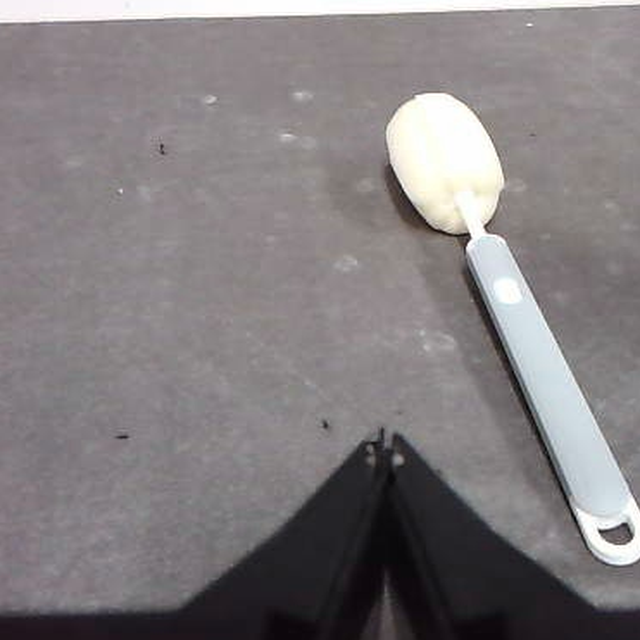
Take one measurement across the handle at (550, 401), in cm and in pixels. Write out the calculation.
Physical span ≈ 1.8 cm
Opposite edges: (530, 410), (578, 390)
Span in the image = sqrt((578 - 530)^2 + (410 - 390)^2) = 52 px
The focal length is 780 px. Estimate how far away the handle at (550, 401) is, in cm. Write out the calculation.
Depth = focal length * physical span / span in the image = 780 * 1.8 / 52 = 27.0 cm
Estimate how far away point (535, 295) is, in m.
0.36
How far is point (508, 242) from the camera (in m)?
0.40
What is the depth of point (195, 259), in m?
0.38
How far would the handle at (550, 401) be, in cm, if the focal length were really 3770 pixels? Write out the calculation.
Depth = focal length * physical span / span in the image = 3770 * 1.8 / 52 = 130.5 cm
